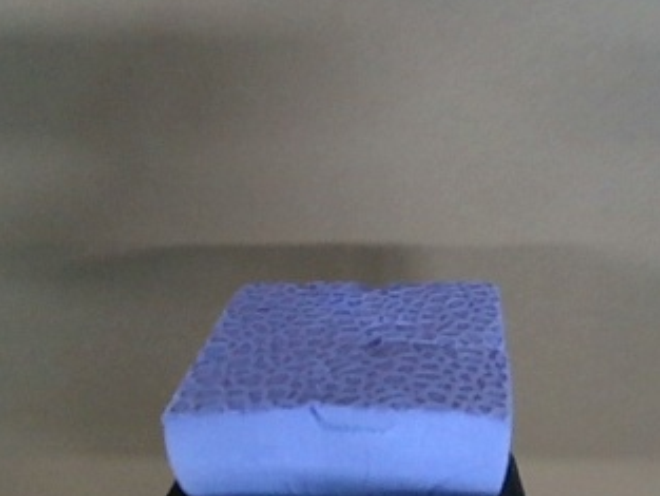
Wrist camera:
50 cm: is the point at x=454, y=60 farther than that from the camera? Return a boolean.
false

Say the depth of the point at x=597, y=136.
~21.8 cm

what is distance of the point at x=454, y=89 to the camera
~21.7 cm

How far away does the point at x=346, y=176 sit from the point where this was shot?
~22.8 cm

